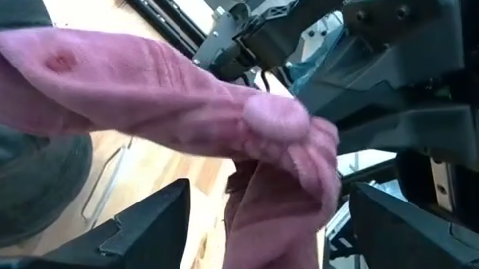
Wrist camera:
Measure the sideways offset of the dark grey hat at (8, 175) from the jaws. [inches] left: 7.3 in
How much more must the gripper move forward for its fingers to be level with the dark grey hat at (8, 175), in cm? 11.1 cm
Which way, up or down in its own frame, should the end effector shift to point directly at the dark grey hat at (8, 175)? down
